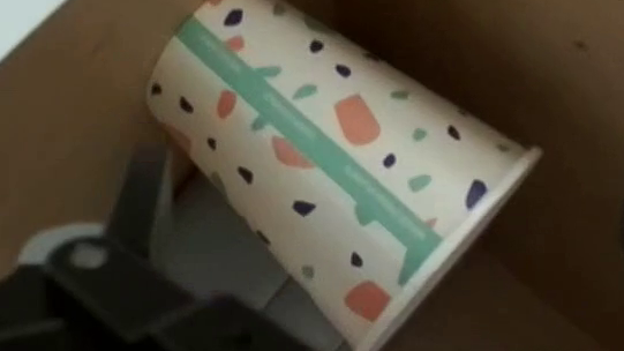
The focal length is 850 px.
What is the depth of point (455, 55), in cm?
31.8
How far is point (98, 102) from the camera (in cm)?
26.7
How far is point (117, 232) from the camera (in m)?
0.126
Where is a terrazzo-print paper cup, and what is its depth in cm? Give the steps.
Pixel: (366, 177)
Endpoints: (178, 29), (454, 262)
Size in the image = √((454 − 178)² + (262 − 29)²) = 361 px
Physical size ≈ 11.2 cm
Distance from the camera = focal length × physical size / size in the image = 850 × 11.2 / 361 = 26.4 cm
